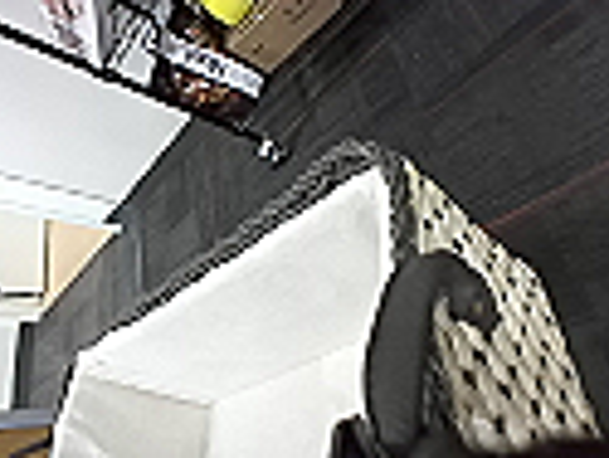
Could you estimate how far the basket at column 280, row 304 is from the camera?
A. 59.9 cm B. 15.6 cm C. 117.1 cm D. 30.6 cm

D

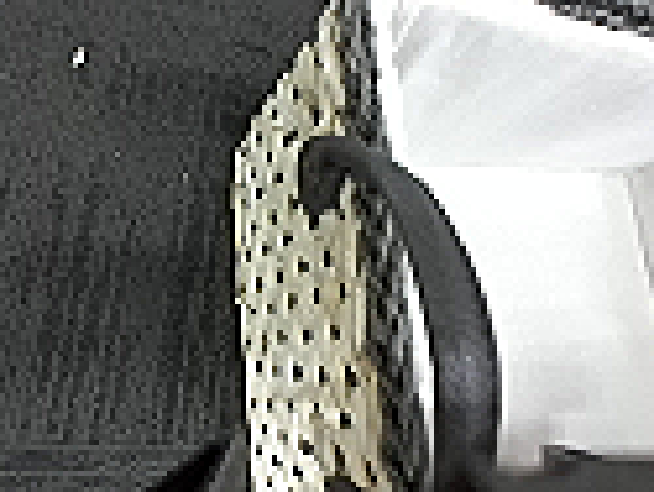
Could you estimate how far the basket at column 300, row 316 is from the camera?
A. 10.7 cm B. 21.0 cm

B

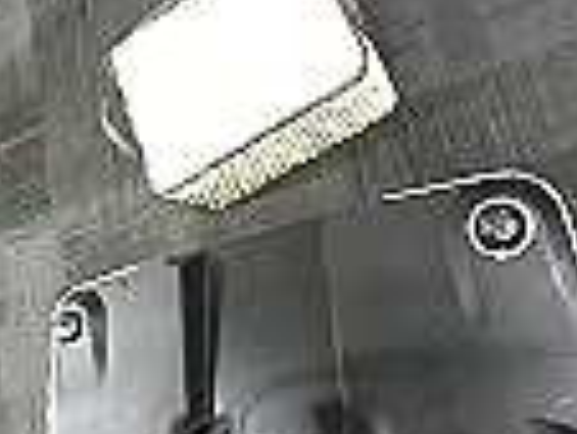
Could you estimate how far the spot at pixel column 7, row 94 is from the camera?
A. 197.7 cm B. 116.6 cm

B

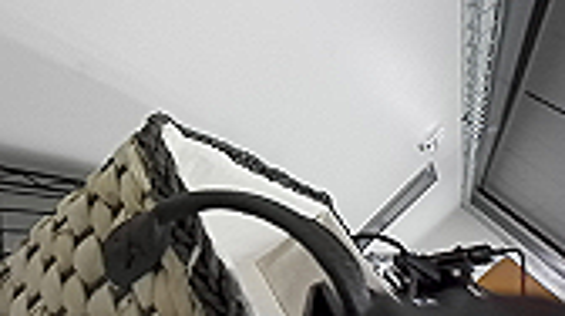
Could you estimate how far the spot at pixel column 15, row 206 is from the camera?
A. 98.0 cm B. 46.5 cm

B

